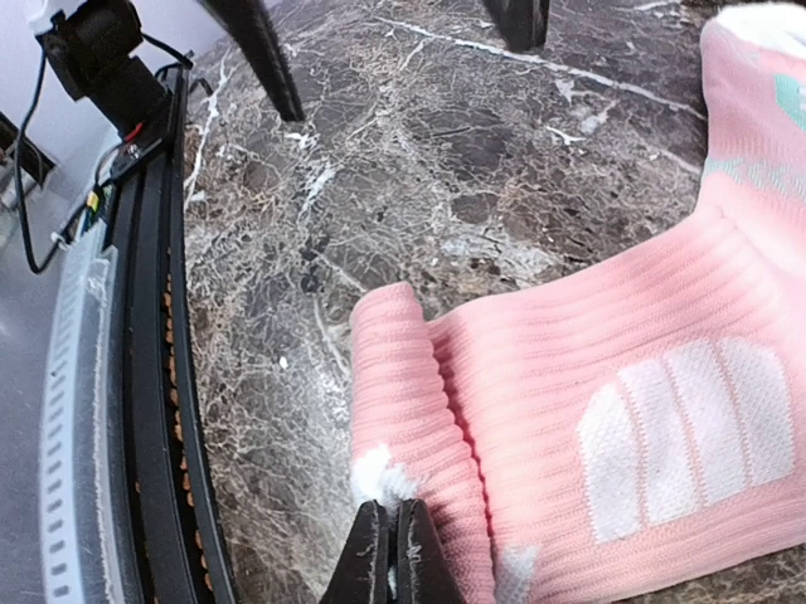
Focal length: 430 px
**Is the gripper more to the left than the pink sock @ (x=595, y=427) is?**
yes

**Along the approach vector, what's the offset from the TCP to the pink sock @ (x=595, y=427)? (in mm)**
around 7mm

